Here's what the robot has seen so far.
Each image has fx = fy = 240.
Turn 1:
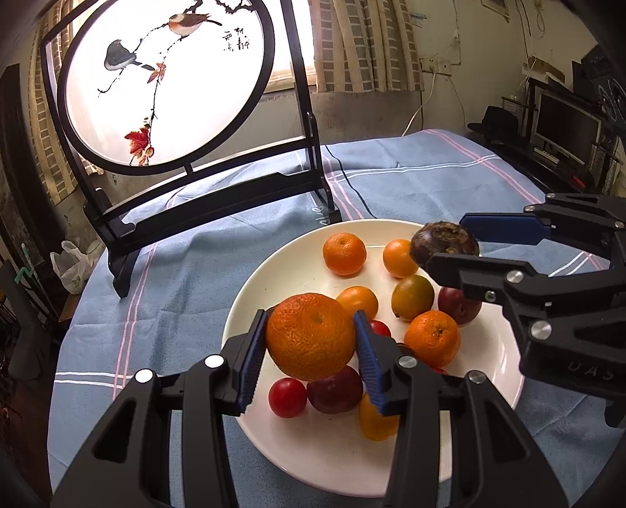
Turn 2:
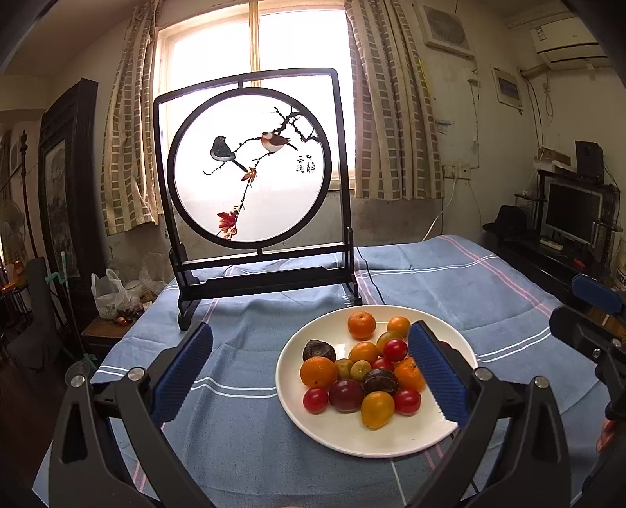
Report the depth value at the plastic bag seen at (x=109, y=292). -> I'd estimate 86.7 cm.
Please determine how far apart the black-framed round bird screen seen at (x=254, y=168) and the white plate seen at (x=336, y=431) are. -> Close to 41.1 cm.
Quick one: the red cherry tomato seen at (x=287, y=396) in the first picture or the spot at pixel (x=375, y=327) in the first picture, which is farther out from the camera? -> It's the spot at pixel (x=375, y=327) in the first picture.
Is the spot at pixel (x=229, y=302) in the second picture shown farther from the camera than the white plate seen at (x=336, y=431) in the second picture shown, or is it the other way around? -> That's the spot at pixel (x=229, y=302) in the second picture shown.
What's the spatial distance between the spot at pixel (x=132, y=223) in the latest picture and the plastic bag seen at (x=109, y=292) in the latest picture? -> approx 37.1 cm
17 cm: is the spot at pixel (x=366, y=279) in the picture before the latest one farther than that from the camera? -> Yes
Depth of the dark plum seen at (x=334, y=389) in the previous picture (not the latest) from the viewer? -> About 13.4 cm.
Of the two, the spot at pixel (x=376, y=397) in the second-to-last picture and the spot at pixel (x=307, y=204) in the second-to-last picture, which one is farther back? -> Farther: the spot at pixel (x=307, y=204) in the second-to-last picture
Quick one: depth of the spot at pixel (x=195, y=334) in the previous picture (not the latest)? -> Looks like 22.4 cm.
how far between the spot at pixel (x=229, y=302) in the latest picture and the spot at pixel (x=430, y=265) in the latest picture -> It comes to 49.0 cm.
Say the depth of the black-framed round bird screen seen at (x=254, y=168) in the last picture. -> Maybe 39.7 cm.
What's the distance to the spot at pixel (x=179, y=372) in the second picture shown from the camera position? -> It's about 7.4 cm away.
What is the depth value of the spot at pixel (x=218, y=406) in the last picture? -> Estimated at 24.4 cm.
